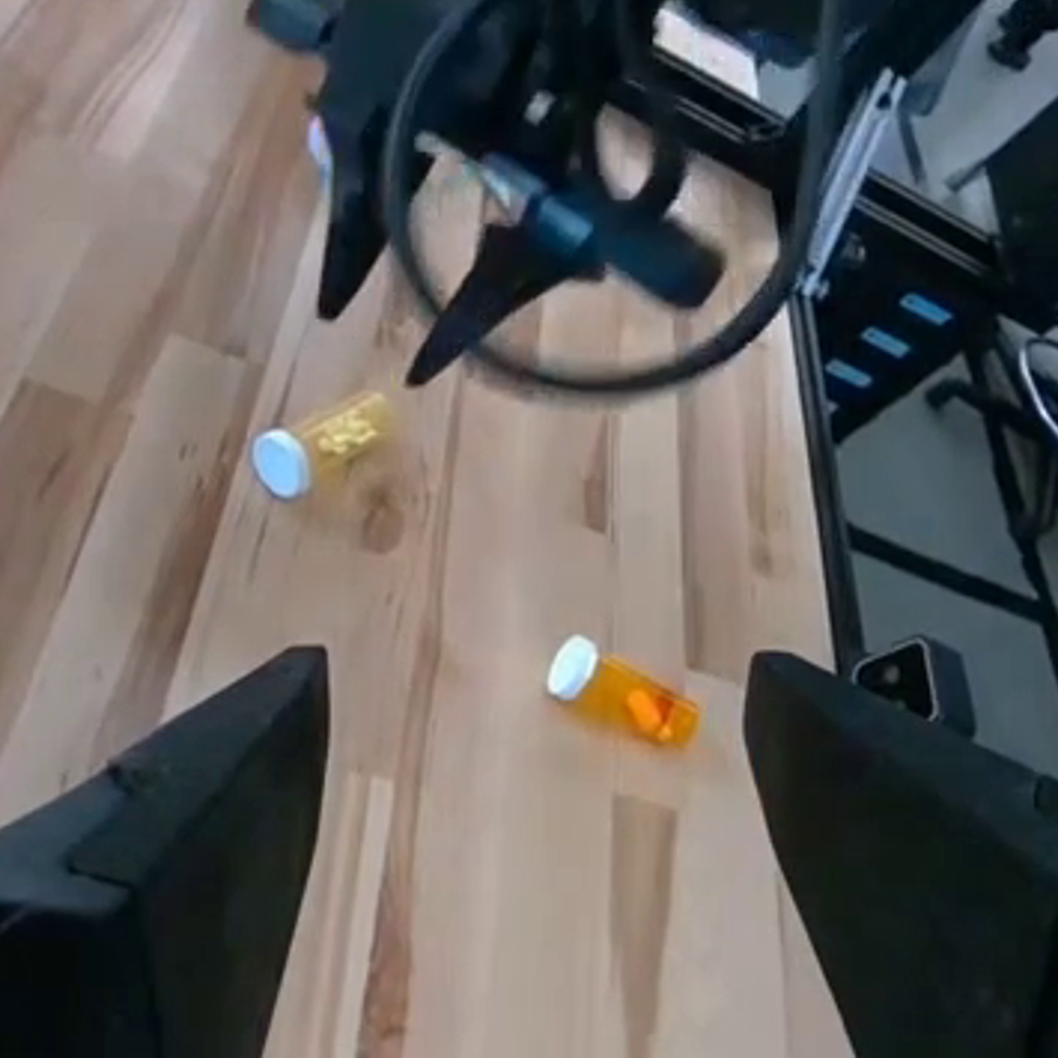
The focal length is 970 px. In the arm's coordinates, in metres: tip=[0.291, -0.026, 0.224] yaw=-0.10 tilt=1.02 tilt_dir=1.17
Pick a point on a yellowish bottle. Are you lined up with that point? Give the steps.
Yellowish bottle: pixel (299, 451)
Spot straight below the gripper: (164, 1000)
Offset right in the picture ≈ 0.016 m
Offset up in the picture ≈ 0.200 m
Picture right, in the arm's axes = (cos(yaw), sin(yaw)) = (cos(-0.10), sin(-0.10)) = (0.995, -0.100)
Picture up, in the arm's axes = (-sin(yaw), cos(yaw)) = (0.100, 0.995)
Move = offset right × picture right + offset up × picture up = 0.016 × (0.995, -0.100) + 0.200 × (0.100, 0.995) = (0.036, 0.197) m
Target = tip + move = (0.291, -0.026) + (0.036, 0.197) = (0.327, 0.171) m
Length of the move = √(0.036² + 0.197²) = 0.200 m
Lined up (within 0.02 m)? 0.200 ≥ 0.02, so no
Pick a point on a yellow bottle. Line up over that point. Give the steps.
Yellow bottle: pixel (597, 683)
Spot straight below the gripper: (164, 1000)
Offset right in the picture ≈ 0.158 m
Offset up in the picture ≈ 0.131 m
Picture right, in the arm's axes = (cos(yaw), sin(yaw)) = (cos(-0.10), sin(-0.10)) = (0.995, -0.100)
Picture up, in the arm's axes = (-sin(yaw), cos(yaw)) = (0.100, 0.995)
Move = offset right × picture right + offset up × picture up = 0.158 × (0.995, -0.100) + 0.131 × (0.100, 0.995) = (0.170, 0.115) m
Target = tip + move = (0.291, -0.026) + (0.170, 0.115) = (0.461, 0.089) m
Length of the move = √(0.170² + 0.115²) = 0.205 m
Lined up before the move (within 0.02 m)? 0.205 ≥ 0.02, so no
